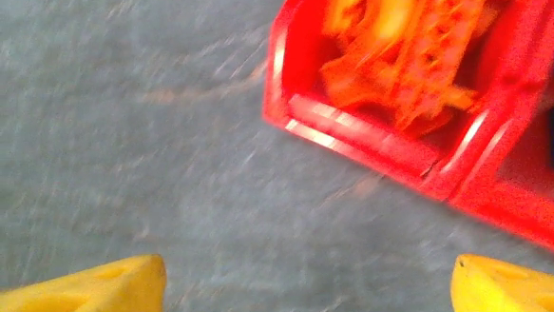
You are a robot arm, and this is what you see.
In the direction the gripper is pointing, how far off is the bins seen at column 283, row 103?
roughly 13.7cm

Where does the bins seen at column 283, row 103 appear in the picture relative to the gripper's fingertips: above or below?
above

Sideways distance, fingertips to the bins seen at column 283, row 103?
1.5cm to the left

